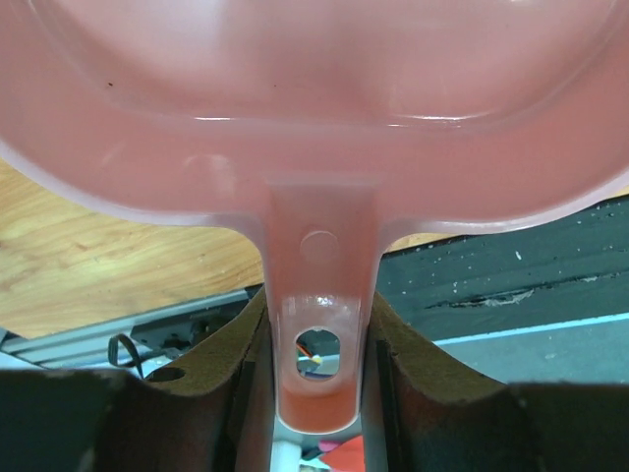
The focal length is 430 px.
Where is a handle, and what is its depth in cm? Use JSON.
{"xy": [320, 251], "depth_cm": 9.2}
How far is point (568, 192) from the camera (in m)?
0.080
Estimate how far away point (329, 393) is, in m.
0.119
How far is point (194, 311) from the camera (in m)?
0.358
